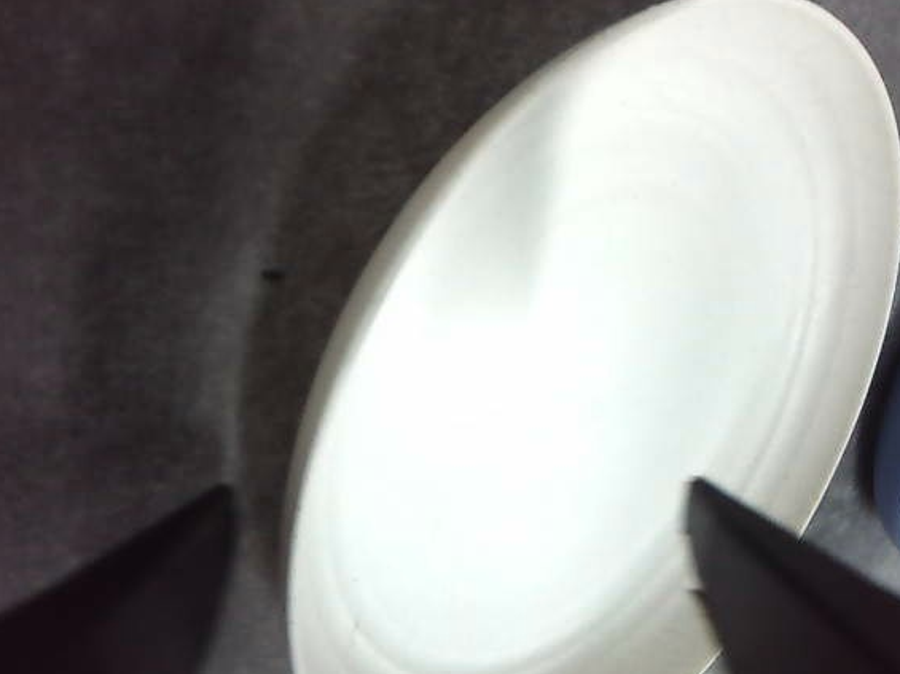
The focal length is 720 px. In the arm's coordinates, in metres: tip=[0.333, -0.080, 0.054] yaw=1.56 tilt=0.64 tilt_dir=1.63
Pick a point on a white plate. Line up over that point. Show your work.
White plate: pixel (610, 359)
Going straight down, the gripper lands at: (387, 443)
Error right in the image ≈ 0.067 m
Error up in the image ≈ 0.002 m
Image right, in the arm's axes = (cos(yaw), sin(yaw)) = (cos(1.56), sin(1.56)) = (0.011, 1.000)
Image up, in the arm's axes = (-sin(yaw), cos(yaw)) = (-1.000, 0.011)
Move = error right * image right + error up * image up = 0.067 * (0.011, 1.000) + 0.002 * (-1.000, 0.011) = (-0.001, 0.067) m
Goal = tip + move = (0.333, -0.080) + (-0.001, 0.067) = (0.332, -0.013) m
Distance to move = sqrt((-0.001)^2 + 0.067^2) = 0.067 m
Lined up before the move (within 0.02 m)? 0.067 >= 0.02, so no
